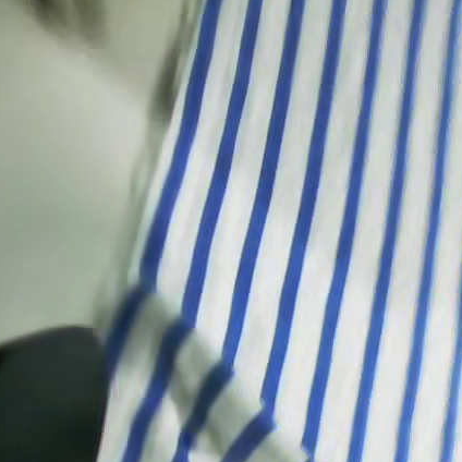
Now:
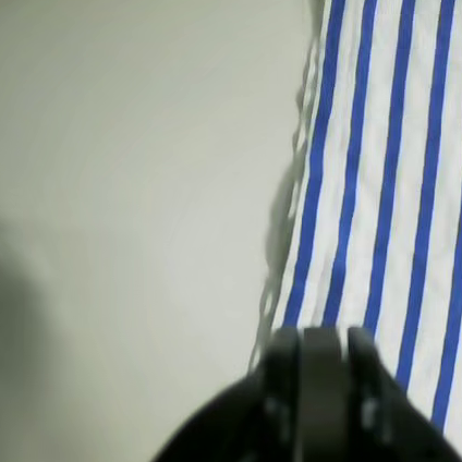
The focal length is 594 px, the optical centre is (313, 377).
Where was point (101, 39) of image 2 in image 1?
out of view
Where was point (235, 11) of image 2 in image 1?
out of view
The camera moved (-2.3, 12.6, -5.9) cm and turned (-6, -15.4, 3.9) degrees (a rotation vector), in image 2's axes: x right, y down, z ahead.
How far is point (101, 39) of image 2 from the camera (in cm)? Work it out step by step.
In image 1: out of view, so can't triangulate
Depth ≈ 26.6 cm
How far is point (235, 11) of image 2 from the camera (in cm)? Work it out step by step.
In image 1: out of view, so can't triangulate
Depth ≈ 26.4 cm
